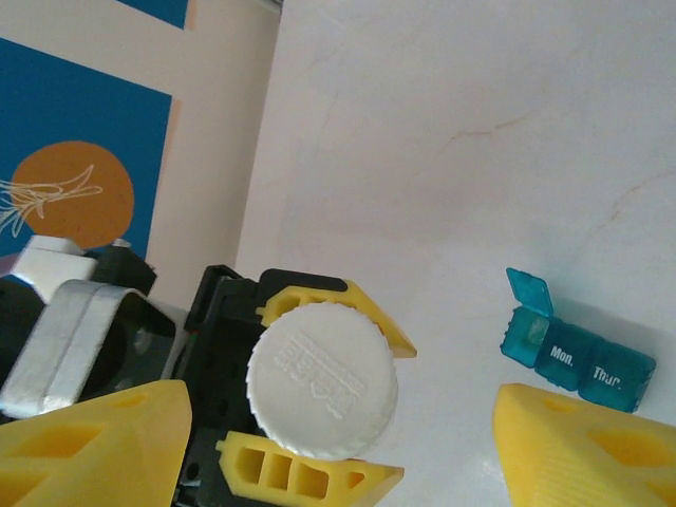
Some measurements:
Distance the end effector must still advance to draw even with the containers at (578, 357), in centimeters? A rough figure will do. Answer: 14 centimeters
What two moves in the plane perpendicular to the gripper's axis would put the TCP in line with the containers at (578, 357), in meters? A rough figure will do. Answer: 0.15 meters to the right, 0.10 meters down
